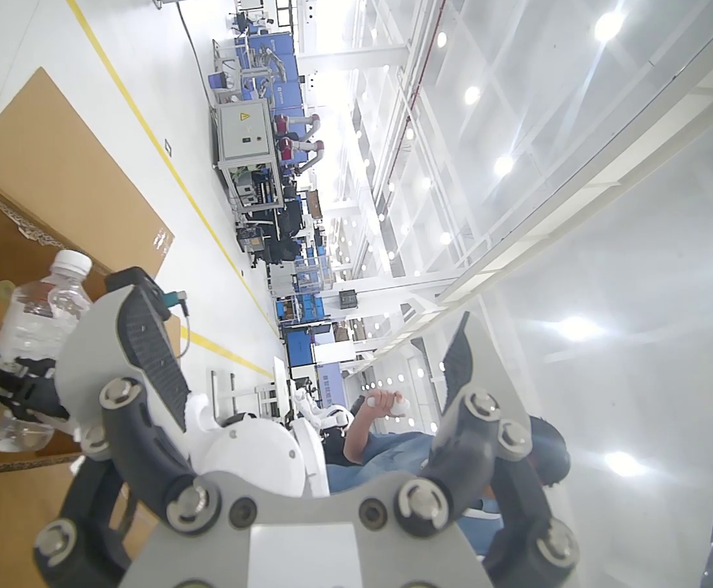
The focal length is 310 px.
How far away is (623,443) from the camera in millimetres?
2799

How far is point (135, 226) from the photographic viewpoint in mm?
407

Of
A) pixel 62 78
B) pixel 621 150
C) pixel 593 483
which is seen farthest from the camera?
pixel 593 483

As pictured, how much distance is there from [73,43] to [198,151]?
74.86 inches

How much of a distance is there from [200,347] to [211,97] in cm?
353.1

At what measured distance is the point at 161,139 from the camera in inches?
91.76

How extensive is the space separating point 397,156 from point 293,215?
2267 millimetres

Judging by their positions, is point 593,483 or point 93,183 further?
point 593,483

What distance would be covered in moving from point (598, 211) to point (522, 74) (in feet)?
5.442

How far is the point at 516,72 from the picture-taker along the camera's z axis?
3.331m

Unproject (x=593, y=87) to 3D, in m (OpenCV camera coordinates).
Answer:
(1.882, -1.627, 2.543)

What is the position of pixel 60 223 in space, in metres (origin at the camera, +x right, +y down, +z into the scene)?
(-0.317, -0.076, 0.285)

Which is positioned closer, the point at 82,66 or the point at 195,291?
the point at 82,66

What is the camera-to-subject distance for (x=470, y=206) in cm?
434.1

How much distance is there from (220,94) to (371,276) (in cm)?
425.4

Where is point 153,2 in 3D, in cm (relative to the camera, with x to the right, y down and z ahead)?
(-180.8, -265.7, 242.3)

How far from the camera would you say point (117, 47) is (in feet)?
5.915

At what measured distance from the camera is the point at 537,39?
297.4cm

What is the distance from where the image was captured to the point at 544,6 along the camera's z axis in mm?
2796

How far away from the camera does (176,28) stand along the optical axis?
9.682 feet

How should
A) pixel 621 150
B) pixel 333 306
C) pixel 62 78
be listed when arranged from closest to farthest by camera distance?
pixel 62 78 → pixel 621 150 → pixel 333 306

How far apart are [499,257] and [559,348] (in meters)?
1.126

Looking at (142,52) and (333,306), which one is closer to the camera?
(142,52)
